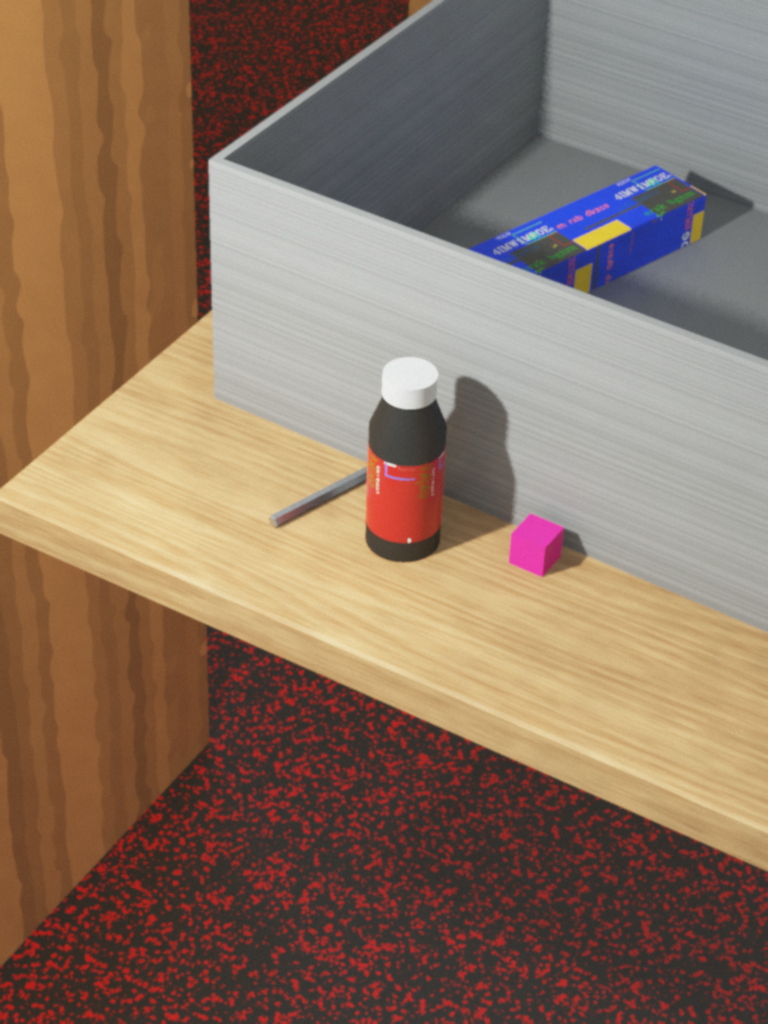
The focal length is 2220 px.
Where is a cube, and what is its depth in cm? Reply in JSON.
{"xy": [536, 545], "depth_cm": 125.1}
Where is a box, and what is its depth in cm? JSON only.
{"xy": [605, 231], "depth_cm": 147.1}
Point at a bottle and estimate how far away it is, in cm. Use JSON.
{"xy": [406, 464], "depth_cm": 122.3}
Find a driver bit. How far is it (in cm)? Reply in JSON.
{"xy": [318, 498], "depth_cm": 130.1}
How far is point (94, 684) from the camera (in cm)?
216.8
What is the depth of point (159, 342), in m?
2.044
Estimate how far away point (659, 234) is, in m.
1.500
